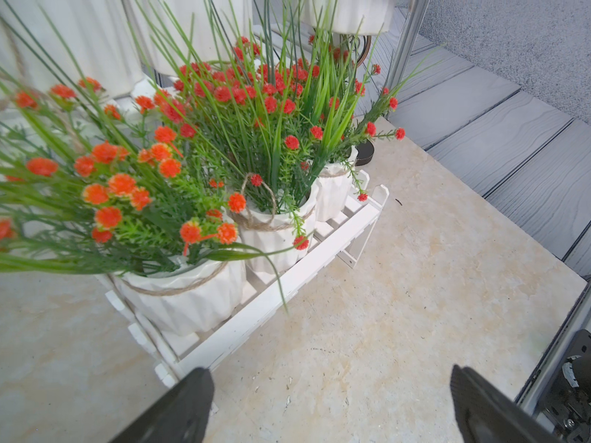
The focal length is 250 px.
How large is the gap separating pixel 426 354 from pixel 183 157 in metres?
0.398

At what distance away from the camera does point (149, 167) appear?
0.430ft

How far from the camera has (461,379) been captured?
80 mm

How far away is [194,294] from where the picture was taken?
0.593 ft

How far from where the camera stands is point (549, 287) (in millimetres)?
444

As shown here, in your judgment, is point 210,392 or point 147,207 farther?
point 147,207

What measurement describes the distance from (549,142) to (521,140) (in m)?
0.055

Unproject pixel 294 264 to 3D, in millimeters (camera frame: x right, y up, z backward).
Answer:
(1, -43, -260)

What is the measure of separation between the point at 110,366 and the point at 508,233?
0.763 m

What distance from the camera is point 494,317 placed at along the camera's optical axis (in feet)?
1.296

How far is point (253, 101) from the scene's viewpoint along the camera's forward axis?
16.6cm

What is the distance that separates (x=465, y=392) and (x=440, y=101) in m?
0.809

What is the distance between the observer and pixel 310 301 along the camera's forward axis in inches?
15.17

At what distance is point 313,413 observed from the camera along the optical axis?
0.976 ft

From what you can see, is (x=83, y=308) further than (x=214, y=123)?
Yes

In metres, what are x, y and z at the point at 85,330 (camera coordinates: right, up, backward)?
(-0.263, -0.130, -0.342)

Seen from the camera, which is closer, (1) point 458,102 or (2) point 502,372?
(2) point 502,372

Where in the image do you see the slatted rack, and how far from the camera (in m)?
[308,268], 0.263 m
